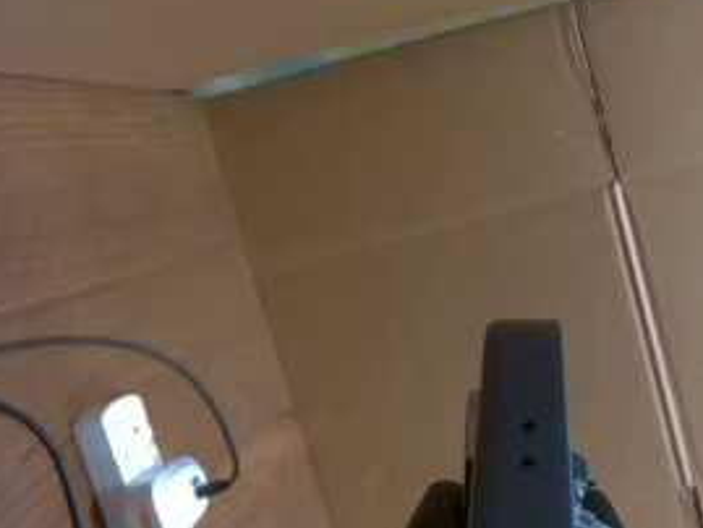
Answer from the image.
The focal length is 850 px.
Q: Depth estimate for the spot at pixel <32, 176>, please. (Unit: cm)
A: Close to 69.4 centimeters.
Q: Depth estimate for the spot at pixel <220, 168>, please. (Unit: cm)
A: Close to 102.4 centimeters.
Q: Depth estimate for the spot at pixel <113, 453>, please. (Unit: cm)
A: Close to 65.7 centimeters.
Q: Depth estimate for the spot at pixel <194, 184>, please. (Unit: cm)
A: Close to 95.5 centimeters.
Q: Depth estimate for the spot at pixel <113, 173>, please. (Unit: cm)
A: Close to 80.2 centimeters.
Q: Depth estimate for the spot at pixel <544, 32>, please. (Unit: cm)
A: Close to 90.9 centimeters.
